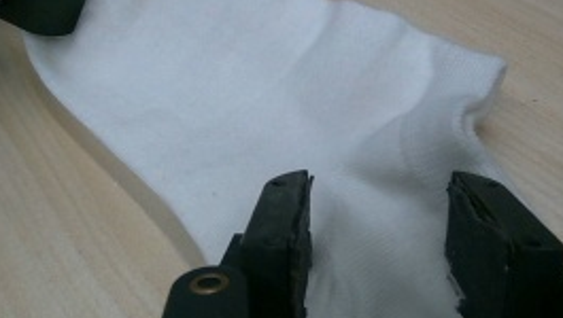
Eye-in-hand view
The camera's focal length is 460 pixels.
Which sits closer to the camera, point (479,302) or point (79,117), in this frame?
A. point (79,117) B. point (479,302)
B

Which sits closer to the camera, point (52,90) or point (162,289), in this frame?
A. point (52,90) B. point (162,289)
B

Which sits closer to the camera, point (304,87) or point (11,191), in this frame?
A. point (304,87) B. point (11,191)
A

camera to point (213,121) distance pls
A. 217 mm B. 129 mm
B

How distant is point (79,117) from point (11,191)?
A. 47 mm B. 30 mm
B

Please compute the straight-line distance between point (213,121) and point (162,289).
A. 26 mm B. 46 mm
B

